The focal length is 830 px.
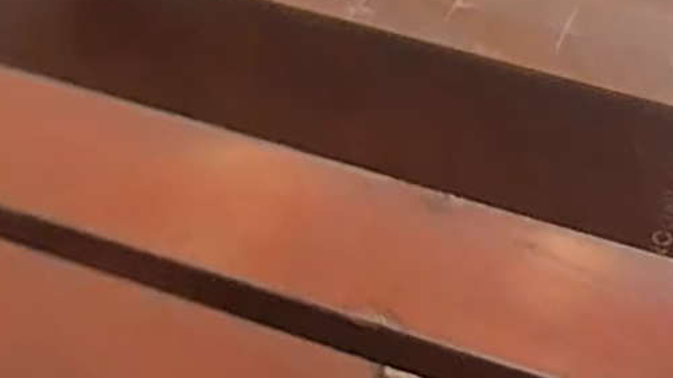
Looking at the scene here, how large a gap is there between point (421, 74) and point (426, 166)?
144 millimetres

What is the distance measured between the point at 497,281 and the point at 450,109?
479mm

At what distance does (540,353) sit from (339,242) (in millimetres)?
234

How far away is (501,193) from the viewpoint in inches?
50.34

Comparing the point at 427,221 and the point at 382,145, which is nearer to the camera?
the point at 427,221

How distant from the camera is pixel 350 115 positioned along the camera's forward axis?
1278mm

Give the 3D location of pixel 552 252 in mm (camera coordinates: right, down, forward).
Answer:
(220, 64, 815)

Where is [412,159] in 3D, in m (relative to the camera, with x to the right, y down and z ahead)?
(0.122, -0.046, 1.287)

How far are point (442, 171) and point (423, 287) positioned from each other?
472mm

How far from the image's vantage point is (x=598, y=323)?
2.581 feet

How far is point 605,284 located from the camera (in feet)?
2.59

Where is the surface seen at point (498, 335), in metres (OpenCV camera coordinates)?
(0.165, 0.149, 0.817)

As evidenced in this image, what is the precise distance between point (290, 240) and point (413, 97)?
462 millimetres

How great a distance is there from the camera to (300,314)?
0.76 meters

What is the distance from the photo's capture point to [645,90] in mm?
962

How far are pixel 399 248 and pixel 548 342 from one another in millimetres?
180

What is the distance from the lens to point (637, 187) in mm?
1187

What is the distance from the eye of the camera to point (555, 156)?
1.23m

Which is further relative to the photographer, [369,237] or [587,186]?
[587,186]

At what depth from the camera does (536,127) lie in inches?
48.17
